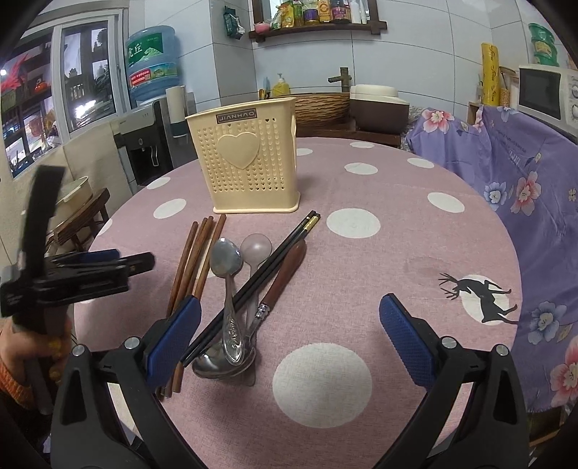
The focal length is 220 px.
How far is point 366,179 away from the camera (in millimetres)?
387

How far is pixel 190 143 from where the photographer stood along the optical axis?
3.177ft

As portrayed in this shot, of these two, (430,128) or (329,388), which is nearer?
(329,388)

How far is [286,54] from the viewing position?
97.6 cm

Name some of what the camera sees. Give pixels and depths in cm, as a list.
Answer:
- utensil holder [249,166]: 27.9 cm
- metal spoon [226,267]: 22.6 cm
- black chopsticks [275,267]: 22.0 cm
- tablecloth [379,259]: 22.3 cm
- pale spoon [255,247]: 23.9 cm

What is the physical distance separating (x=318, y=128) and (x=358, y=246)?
2.313 feet

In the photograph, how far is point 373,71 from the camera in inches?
35.58

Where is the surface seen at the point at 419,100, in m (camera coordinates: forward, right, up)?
(0.909, 0.718, 0.734)

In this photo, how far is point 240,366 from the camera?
0.124 m

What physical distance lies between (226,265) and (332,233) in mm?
130

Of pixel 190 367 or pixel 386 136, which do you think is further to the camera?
pixel 386 136

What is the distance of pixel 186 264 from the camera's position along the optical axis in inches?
9.63

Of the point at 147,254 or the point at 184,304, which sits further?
the point at 147,254

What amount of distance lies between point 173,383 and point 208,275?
0.125m

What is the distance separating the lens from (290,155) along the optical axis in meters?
0.269

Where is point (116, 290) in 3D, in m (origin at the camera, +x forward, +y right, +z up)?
(0.127, -0.132, -0.043)

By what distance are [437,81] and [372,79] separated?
0.384 metres

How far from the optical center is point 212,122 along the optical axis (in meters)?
0.244
